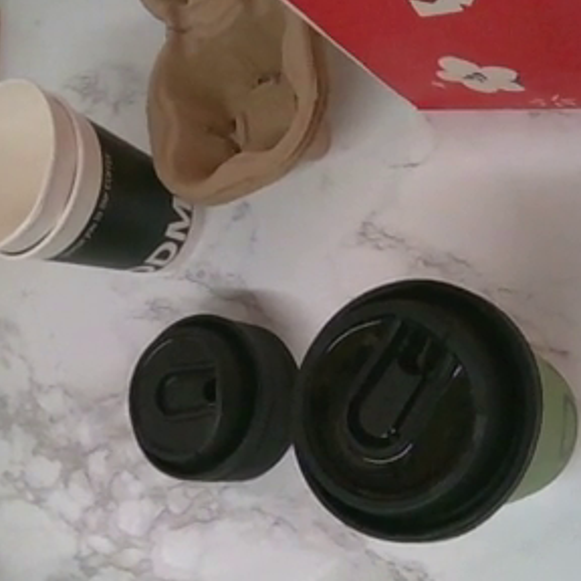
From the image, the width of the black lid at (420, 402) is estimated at 8 centimetres.
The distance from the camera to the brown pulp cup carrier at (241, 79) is 44 centimetres.
